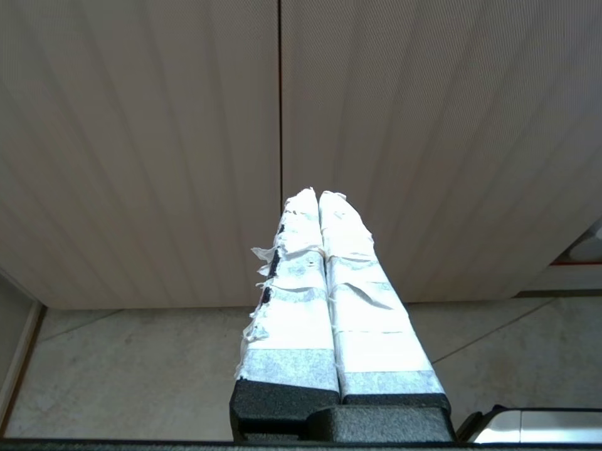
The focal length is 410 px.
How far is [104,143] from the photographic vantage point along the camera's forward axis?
39.3 cm

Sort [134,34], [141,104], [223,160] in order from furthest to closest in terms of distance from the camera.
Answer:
[223,160]
[141,104]
[134,34]

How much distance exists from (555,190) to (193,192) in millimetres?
428

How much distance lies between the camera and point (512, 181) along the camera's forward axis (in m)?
0.480

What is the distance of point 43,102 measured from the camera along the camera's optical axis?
1.149 ft

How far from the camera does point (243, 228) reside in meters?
0.530

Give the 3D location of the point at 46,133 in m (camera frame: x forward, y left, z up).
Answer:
(0.380, 0.244, 0.088)

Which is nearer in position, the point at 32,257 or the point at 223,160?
the point at 223,160

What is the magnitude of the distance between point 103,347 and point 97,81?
1.892 ft

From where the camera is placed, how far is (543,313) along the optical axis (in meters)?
0.817

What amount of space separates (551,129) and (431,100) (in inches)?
5.44

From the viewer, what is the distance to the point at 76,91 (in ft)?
1.125

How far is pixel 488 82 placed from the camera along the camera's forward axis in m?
0.362

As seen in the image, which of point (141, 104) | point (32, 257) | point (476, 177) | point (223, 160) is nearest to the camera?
point (141, 104)

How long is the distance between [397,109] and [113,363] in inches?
26.13

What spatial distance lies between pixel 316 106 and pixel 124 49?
16.4cm

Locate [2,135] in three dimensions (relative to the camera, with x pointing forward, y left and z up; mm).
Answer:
(380, 287, 87)

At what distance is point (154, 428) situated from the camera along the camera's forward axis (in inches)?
26.35

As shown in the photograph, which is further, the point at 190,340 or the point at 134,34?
the point at 190,340

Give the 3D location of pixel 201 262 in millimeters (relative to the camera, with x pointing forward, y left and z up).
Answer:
(598, 147, -55)

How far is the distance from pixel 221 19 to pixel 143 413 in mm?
646

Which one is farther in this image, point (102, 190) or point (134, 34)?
point (102, 190)

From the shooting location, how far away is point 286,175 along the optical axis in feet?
1.471
